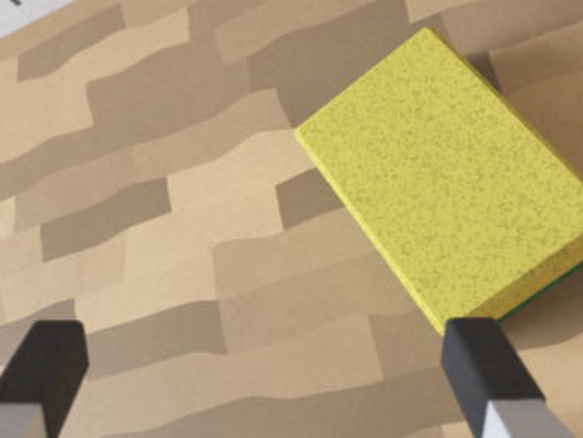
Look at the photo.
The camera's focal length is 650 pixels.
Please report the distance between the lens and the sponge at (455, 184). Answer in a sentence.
The sponge at (455, 184) has a depth from the camera of 20.2 centimeters.
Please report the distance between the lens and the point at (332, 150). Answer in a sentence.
The point at (332, 150) has a depth from the camera of 22.3 centimeters.
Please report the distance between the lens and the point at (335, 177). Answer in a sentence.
The point at (335, 177) has a depth from the camera of 21.9 centimeters.
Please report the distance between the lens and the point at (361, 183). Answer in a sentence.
The point at (361, 183) has a depth from the camera of 21.5 centimeters.
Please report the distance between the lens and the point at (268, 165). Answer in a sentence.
The point at (268, 165) has a depth from the camera of 26.4 centimeters.
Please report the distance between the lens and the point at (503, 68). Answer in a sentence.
The point at (503, 68) has a depth from the camera of 23.9 centimeters.
